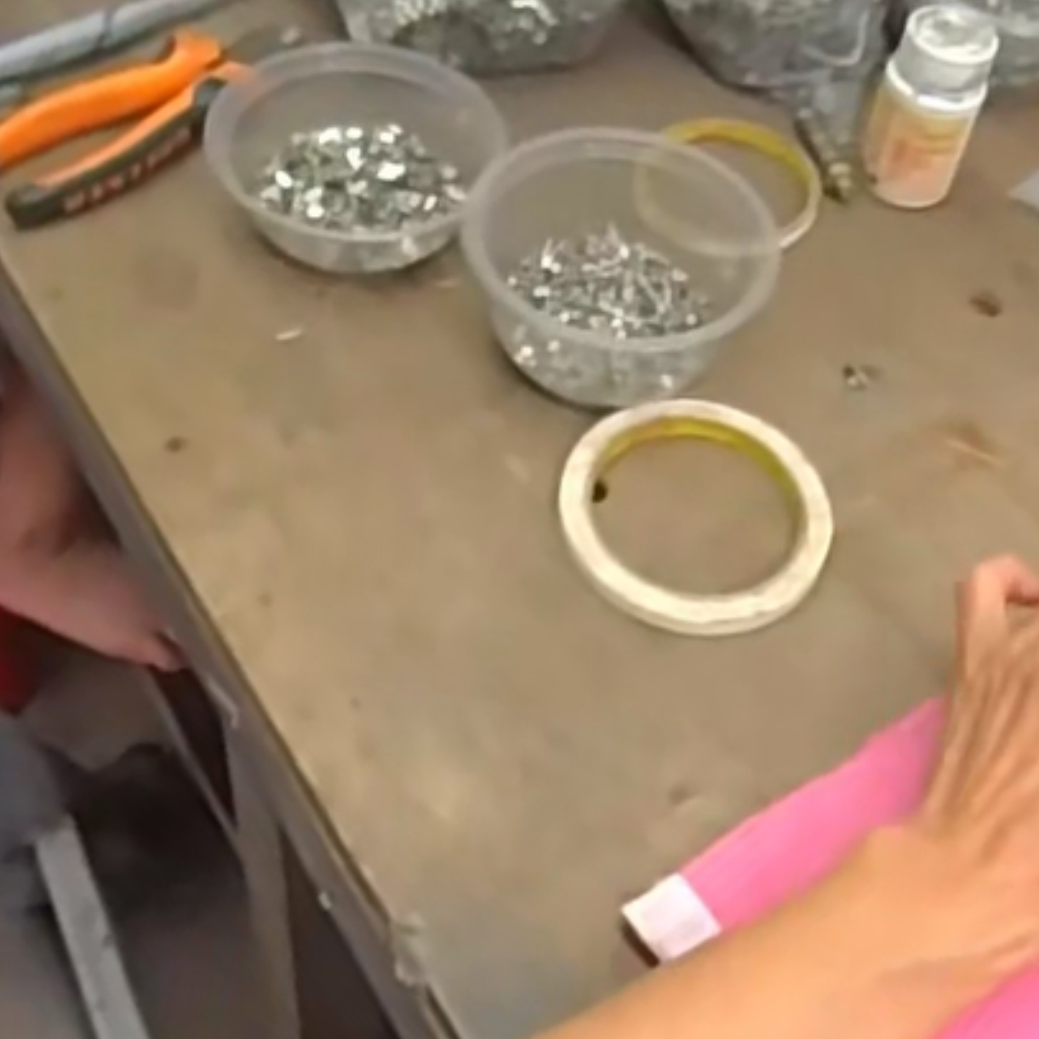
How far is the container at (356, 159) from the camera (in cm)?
59.7
